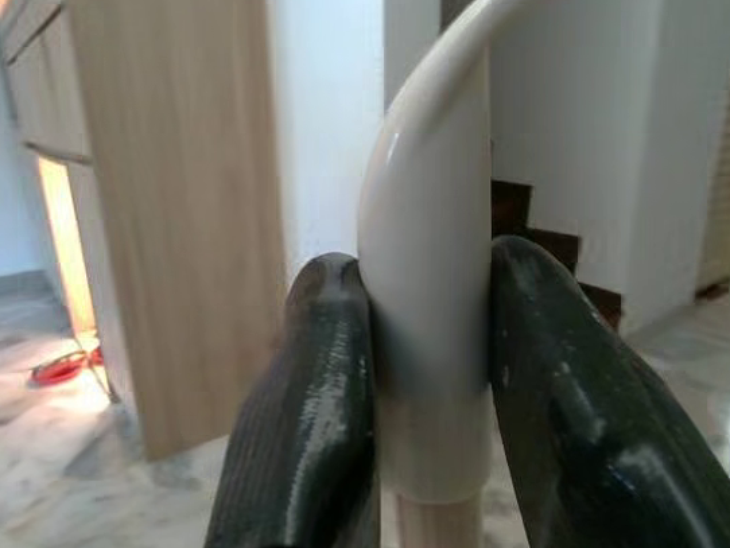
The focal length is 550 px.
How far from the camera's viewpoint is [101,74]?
1.073 m

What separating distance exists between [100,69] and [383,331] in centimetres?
119.4

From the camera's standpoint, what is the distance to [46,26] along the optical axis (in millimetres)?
1221

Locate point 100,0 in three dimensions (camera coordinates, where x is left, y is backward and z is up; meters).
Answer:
(0.512, -1.047, 0.528)

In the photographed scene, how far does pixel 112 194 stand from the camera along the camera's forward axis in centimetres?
113.0

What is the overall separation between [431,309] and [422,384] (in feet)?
0.044

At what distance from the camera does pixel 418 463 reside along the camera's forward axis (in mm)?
94

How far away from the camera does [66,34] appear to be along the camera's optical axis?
41.61 inches

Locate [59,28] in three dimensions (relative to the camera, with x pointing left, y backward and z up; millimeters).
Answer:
(624, -1107, 501)

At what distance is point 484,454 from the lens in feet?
0.314

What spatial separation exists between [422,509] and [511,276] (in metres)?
0.048

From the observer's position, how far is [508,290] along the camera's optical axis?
0.079 meters

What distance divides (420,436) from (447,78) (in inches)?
2.22

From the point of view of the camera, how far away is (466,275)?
80mm

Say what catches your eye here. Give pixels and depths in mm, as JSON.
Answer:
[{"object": "long-handled cream dustpan", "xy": [428, 325], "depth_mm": 81}]
